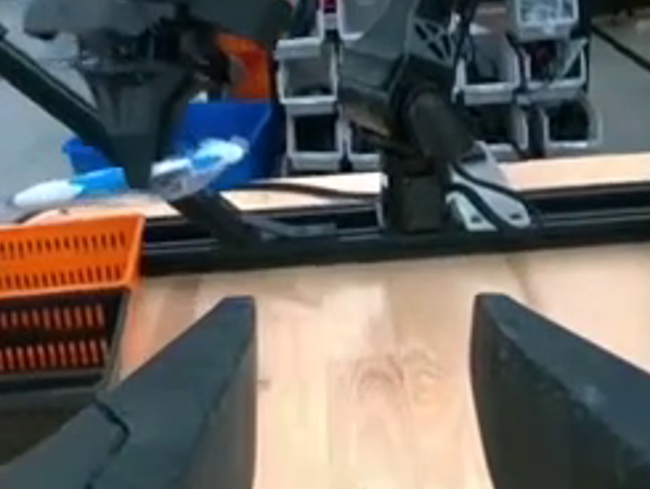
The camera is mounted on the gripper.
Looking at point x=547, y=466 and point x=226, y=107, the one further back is point x=226, y=107.
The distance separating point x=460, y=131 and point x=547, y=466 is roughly 572 mm.
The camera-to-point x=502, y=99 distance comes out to 2278 mm.
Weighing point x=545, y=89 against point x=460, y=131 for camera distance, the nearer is point x=460, y=131.
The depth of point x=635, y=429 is 71 mm.
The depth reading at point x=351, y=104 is 647 mm.
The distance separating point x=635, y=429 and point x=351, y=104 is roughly 588 mm.
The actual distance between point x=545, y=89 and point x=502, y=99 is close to 111 mm.
